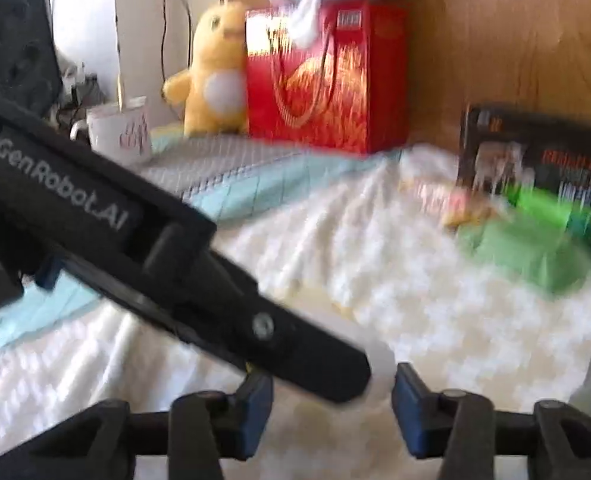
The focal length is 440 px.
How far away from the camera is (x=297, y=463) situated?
142mm

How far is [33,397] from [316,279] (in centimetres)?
17.0

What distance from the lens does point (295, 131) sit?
0.59 metres

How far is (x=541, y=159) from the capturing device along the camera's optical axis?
34.3 centimetres

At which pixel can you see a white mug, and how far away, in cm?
(121, 129), 53.3 cm

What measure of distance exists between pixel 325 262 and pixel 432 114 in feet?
1.24

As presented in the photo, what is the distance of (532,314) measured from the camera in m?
0.20

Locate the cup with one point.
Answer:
(383, 358)

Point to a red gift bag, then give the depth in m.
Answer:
(327, 79), 0.532 m

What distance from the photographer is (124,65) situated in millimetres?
798

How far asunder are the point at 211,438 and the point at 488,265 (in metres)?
0.23

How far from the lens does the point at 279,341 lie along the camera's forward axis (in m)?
0.10

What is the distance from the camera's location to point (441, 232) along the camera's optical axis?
30.7 centimetres

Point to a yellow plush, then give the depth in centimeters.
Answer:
(210,73), 63.1 centimeters

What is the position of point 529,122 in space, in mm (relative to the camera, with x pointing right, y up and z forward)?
(203, 107, 340)

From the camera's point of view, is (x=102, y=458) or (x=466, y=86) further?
(x=466, y=86)

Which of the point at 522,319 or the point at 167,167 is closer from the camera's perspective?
the point at 522,319

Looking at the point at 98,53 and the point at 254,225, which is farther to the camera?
the point at 98,53

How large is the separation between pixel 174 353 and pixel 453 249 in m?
0.19

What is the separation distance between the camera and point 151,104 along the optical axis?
85.6 centimetres

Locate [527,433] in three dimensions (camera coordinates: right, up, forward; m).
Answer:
(0.049, -0.041, 0.079)
